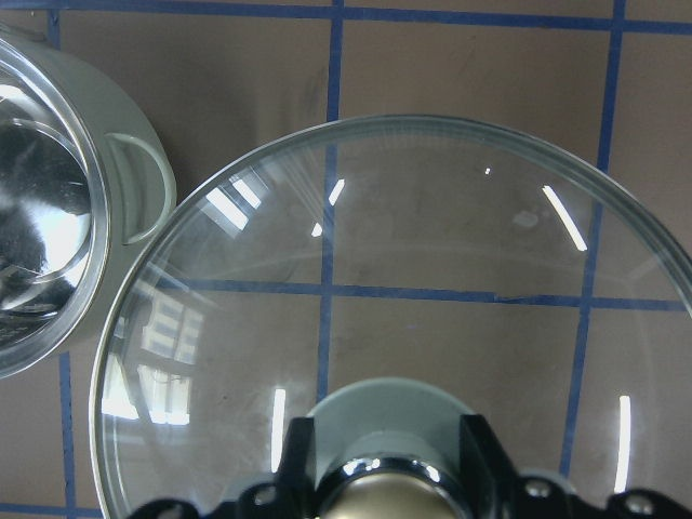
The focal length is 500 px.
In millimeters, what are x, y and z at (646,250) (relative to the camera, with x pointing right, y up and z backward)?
(104, 2, -177)

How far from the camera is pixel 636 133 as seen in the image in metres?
0.428

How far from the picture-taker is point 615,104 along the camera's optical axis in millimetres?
425

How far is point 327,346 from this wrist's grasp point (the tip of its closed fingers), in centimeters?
26.7

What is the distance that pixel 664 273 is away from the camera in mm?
176

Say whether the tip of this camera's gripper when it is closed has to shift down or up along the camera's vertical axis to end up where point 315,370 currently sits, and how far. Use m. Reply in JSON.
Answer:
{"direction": "down", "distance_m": 0.031}

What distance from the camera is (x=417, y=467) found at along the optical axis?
5.06 inches

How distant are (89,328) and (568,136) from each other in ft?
1.329

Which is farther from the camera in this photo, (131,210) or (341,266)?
(341,266)

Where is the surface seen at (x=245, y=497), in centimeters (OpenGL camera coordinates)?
(-2.3, -5.3, -10.9)

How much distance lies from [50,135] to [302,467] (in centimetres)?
38.4

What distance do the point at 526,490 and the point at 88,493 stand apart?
0.514 meters

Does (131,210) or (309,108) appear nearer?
(131,210)

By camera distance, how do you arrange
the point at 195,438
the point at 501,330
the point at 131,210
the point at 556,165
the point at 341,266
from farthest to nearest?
the point at 501,330 > the point at 341,266 > the point at 131,210 > the point at 195,438 > the point at 556,165

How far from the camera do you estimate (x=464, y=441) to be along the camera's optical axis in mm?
146

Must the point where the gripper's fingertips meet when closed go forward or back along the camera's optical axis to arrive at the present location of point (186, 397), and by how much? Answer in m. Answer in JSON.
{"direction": "forward", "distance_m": 0.069}

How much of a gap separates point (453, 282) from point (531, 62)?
0.197m

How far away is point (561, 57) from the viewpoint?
419 mm

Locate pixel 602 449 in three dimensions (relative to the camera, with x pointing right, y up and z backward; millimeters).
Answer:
(228, -176, -454)

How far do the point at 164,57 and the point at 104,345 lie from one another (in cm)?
31.7

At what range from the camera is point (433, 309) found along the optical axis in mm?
435

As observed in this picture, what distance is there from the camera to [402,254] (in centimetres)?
40.1

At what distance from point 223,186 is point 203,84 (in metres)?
0.274

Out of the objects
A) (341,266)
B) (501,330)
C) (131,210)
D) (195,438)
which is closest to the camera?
(195,438)

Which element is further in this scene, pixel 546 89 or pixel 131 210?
pixel 546 89

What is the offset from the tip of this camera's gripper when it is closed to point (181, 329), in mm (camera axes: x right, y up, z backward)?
(-86, 28, -60)

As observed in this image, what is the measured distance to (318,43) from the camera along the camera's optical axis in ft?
1.380
